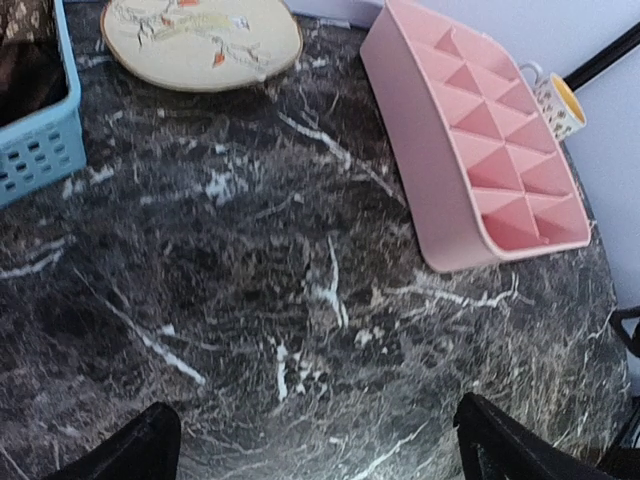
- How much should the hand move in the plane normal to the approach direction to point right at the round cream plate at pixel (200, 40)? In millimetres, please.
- 110 millimetres left, 150 millimetres up
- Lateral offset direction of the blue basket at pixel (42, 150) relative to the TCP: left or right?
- left
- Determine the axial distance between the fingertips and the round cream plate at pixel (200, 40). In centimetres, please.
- 26.9 centimetres
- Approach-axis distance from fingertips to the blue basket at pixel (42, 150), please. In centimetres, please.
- 10.7 centimetres
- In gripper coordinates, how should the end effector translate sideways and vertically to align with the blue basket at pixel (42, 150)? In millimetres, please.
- 170 millimetres left, 73 millimetres up
